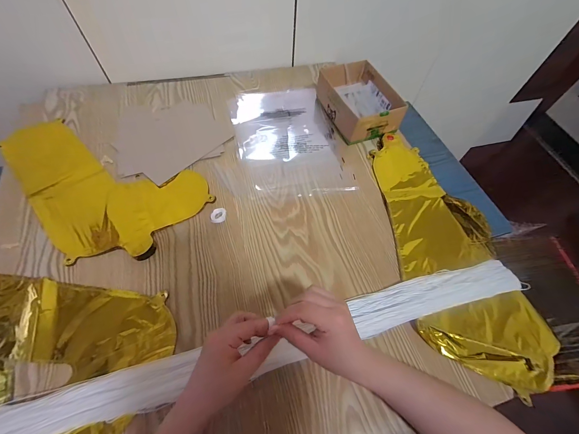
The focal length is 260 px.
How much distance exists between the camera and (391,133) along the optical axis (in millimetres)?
588

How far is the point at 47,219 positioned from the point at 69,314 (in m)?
0.179

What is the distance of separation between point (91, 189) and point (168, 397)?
14.82 inches

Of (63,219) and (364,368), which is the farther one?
(63,219)

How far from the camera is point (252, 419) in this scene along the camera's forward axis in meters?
0.324

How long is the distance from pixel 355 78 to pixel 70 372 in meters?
0.759

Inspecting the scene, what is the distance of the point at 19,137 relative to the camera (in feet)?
1.752

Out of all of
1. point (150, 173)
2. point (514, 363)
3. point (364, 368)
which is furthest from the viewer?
point (150, 173)

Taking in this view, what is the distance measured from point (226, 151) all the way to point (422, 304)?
17.66 inches

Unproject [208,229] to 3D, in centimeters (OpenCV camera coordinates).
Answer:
(-13.9, 2.2, 45.2)

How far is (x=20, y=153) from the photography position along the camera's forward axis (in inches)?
20.25

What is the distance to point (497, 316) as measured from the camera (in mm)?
399

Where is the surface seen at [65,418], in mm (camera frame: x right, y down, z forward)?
(-257, 232, 302)

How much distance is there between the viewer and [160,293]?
0.391 meters

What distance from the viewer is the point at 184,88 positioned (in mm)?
651

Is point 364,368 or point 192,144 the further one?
point 192,144

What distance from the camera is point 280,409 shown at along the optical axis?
0.329 metres

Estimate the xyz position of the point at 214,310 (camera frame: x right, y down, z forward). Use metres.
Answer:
(-0.111, 0.138, 0.387)

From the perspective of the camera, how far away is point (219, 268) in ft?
1.374

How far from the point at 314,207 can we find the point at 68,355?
0.421 meters

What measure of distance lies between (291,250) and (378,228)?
16.5 centimetres

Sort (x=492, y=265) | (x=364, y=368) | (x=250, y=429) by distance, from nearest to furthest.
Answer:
(x=364, y=368) → (x=250, y=429) → (x=492, y=265)

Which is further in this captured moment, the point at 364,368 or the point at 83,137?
the point at 83,137
